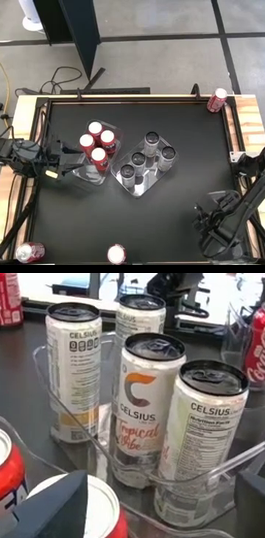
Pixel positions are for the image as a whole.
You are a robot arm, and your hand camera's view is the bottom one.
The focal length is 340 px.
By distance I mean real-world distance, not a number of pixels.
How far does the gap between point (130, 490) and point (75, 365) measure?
14.6 cm

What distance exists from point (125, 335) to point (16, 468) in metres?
0.222

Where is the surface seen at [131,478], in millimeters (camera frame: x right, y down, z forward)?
(-1, 78, 353)

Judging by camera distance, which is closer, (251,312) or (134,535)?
(134,535)

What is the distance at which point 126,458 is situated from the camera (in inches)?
13.43

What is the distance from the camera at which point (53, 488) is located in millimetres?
87

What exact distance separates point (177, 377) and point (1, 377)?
0.376 metres

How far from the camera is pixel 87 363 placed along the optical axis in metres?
0.355

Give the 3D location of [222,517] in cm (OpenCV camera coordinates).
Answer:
(9.5, 12.0, 34.7)

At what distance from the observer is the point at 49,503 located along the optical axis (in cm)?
7.8

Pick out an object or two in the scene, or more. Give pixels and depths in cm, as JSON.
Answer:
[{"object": "red can", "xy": [102, 535], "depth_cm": 17.4}]

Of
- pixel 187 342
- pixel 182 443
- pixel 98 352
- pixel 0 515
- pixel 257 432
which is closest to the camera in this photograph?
pixel 0 515

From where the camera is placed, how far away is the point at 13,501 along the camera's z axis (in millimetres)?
221

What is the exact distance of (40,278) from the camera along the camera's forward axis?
11.089ft

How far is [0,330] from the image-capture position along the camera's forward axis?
0.697 m

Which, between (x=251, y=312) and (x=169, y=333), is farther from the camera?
(x=169, y=333)

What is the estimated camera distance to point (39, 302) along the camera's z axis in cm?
80.3

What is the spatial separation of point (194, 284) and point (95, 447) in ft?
1.376
